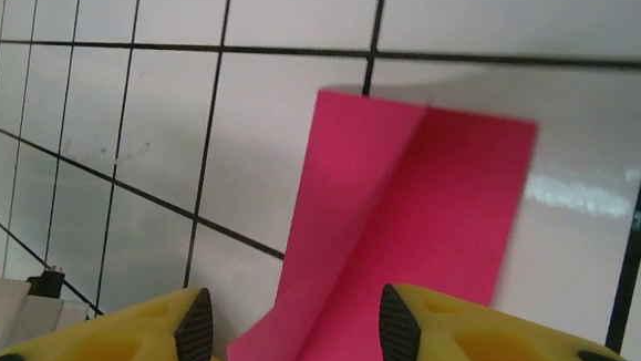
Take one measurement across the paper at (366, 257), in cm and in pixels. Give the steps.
Real size: about 9.0 cm
Edges: (291, 230), (489, 301)
Size in the image = sqrt((489 - 291)^2 + (301 - 230)^2) = 210 px
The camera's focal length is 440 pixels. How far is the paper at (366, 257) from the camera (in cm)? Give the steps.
Depth = focal length * real size / size in the image = 440 * 9.0 / 210 = 18.9 cm
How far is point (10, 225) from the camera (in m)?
0.457
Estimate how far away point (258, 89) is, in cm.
23.1
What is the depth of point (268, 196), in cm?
22.3
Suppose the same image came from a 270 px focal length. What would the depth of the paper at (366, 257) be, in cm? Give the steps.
Depth = focal length * real size / size in the image = 270 * 9.0 / 210 = 11.6 cm
